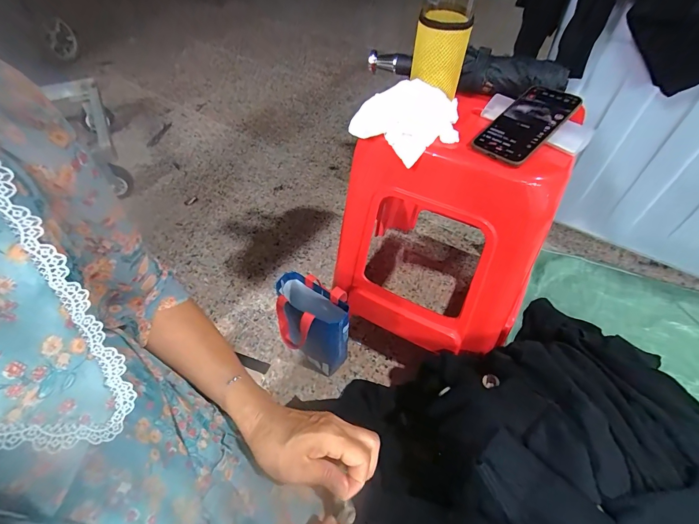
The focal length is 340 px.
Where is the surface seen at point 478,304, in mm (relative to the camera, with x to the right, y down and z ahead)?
(225, 74, 598)

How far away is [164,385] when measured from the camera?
0.330 m

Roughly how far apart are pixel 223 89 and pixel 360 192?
4.349 ft

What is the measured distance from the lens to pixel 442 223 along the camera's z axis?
3.542ft

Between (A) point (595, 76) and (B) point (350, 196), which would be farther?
(A) point (595, 76)

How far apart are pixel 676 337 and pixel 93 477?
109.7 cm

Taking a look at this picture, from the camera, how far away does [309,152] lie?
4.314 ft

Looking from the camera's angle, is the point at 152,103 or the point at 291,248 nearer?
the point at 291,248

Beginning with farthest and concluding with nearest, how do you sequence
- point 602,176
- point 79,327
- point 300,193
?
point 300,193 → point 602,176 → point 79,327

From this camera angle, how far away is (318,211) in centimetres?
111.8

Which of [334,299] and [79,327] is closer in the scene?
[79,327]

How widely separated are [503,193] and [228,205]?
2.921 ft

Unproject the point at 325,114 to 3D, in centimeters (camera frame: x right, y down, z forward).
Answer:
(-10.0, -61.7, 143.9)

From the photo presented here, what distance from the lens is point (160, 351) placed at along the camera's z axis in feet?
1.178

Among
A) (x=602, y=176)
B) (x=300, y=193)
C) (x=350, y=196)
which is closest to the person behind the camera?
(x=350, y=196)

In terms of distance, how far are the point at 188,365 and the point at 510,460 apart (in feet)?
1.430

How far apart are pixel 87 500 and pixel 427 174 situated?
1.600 feet

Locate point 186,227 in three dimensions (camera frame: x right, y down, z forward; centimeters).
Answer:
(-50.2, -10.7, 106.2)

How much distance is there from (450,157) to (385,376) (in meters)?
0.501

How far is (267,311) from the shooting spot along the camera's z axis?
34.63 inches

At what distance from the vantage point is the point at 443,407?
0.593 m

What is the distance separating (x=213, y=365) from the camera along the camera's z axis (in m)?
0.357

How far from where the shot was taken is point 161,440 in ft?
0.966
